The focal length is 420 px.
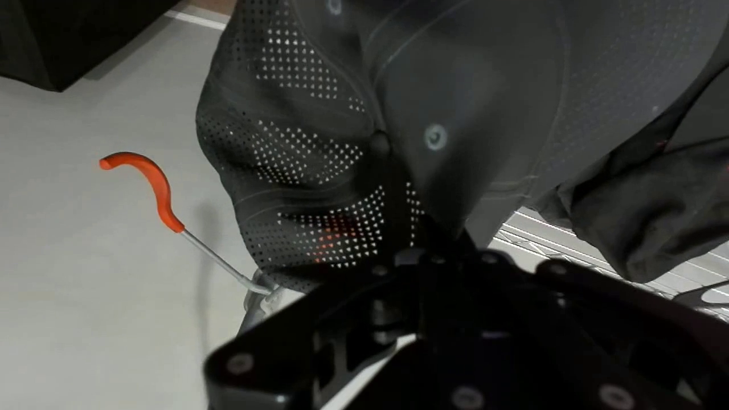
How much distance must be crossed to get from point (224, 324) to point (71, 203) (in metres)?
0.458

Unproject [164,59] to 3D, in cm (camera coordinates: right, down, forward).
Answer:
(-64.5, -46.7, 133.0)

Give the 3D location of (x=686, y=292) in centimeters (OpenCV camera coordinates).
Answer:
(50.9, 13.9, 66.8)

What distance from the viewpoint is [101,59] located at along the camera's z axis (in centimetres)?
107.0

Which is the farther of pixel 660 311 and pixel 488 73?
pixel 488 73

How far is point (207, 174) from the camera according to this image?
1.038 meters

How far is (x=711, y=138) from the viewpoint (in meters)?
0.375

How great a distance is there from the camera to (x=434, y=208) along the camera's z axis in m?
0.160

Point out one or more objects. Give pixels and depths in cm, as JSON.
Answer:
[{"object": "red hook", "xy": [163, 193], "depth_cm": 50.9}, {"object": "cap", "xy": [478, 97], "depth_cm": 14.2}]

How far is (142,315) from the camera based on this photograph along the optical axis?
78.0 centimetres

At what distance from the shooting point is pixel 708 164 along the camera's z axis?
1.246 ft

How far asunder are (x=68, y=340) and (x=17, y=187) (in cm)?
41.6

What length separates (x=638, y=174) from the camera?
412mm

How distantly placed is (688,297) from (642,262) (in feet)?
0.977

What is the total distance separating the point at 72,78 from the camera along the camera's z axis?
3.233 ft

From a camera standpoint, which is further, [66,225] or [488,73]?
[66,225]

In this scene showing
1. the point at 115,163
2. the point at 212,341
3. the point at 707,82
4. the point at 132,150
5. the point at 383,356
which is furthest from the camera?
the point at 132,150

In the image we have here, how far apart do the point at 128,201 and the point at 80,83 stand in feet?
1.631
